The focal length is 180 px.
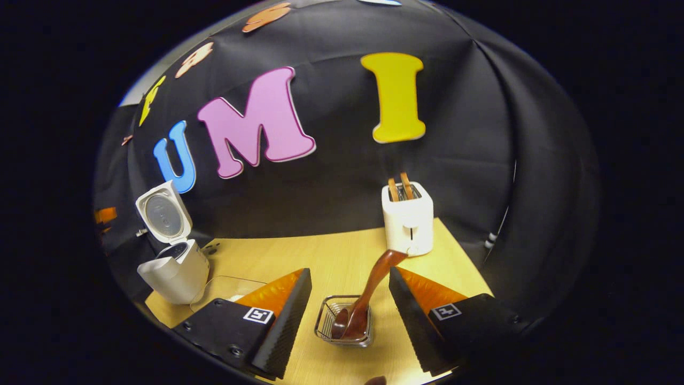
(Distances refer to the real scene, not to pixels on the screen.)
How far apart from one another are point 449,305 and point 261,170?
1.752ft

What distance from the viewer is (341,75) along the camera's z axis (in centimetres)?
32.1

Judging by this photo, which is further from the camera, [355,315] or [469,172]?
[469,172]

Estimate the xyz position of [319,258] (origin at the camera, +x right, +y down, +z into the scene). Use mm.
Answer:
(-72, 211, 483)

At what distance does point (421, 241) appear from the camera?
36.6cm

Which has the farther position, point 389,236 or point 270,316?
point 389,236

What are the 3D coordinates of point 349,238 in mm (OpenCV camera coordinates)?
(20, 159, 560)

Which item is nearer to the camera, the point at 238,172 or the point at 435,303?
the point at 435,303

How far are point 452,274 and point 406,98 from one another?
0.494 metres

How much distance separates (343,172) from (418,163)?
231mm

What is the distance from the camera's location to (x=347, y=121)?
39.7cm

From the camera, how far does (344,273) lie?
400mm

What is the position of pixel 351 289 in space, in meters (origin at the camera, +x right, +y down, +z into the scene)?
(0.020, 0.239, 0.340)

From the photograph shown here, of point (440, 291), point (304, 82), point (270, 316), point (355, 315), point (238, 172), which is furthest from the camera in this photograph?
point (238, 172)

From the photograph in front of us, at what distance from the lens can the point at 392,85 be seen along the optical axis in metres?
0.328

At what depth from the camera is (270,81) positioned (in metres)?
0.314

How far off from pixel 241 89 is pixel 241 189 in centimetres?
36.7

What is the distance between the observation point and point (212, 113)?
0.342 metres

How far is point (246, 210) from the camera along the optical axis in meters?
0.568

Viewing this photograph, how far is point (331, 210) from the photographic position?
56.2cm

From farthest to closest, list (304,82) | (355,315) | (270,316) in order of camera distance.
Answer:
(304,82) → (355,315) → (270,316)

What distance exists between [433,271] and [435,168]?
0.339 m

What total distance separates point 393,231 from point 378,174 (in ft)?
0.670
